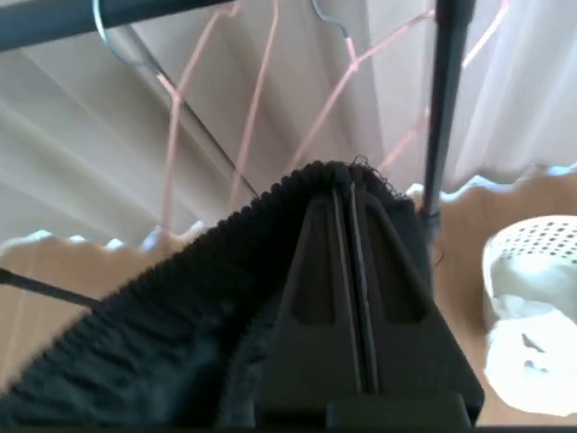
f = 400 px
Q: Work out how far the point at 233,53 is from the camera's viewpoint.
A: 0.761 meters.
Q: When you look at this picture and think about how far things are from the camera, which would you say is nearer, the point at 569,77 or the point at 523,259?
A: The point at 569,77.
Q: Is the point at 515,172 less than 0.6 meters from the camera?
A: Nope.
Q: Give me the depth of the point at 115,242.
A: 1.618 meters.
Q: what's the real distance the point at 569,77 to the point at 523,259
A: 0.552 meters.
